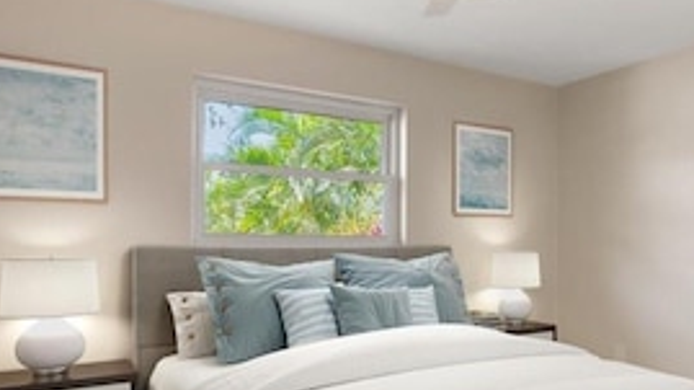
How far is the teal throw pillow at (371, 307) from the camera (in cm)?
295.2
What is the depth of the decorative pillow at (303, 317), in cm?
287.7
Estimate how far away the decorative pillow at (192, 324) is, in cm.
302.0
